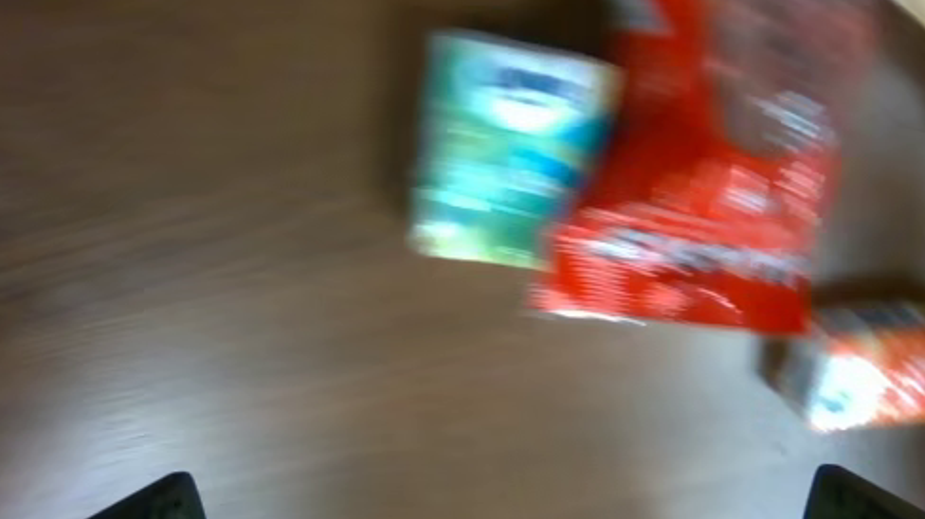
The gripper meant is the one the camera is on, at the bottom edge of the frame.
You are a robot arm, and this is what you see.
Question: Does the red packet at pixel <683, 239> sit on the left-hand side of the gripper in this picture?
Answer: No.

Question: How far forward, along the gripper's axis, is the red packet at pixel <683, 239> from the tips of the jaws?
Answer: 12.1cm.

